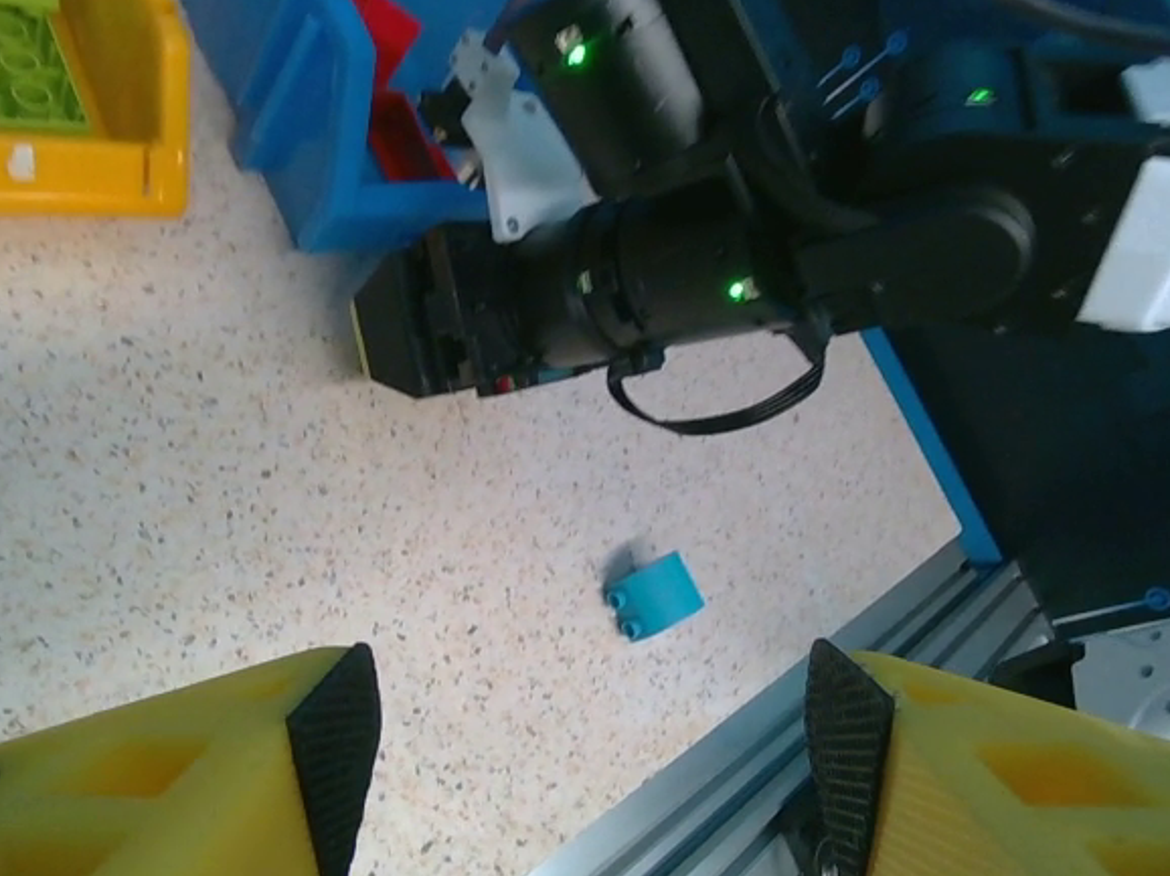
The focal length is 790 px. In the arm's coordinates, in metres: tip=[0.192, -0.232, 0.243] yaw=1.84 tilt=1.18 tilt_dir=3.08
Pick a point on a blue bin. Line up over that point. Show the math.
Blue bin: pixel (284, 39)
Where the gripper would land: (142, 826)
Error right in the picture ≈ -0.047 m (as if seen from straight overhead; perspective puts the point's pixel right of the landing spot)
Error up in the picture ≈ 0.277 m
Picture right, in the arm's axes = (cos(yaw), sin(yaw)) = (cos(1.84), sin(1.84)) = (-0.266, 0.964)
Picture up, in the arm's axes = (-sin(yaw), cos(yaw)) = (-0.964, -0.266)
Move = error right × picture right + error up × picture up = -0.047 × (-0.266, 0.964) + 0.277 × (-0.964, -0.266) = (-0.255, -0.119) m
Target = tip + move = (0.192, -0.232) + (-0.255, -0.119) = (-0.063, -0.351) m
Length of the move = √((-0.255)² + (-0.119)²) = 0.281 m
Lined up before the move (within 0.02 m)? 0.281 ≥ 0.02, so no
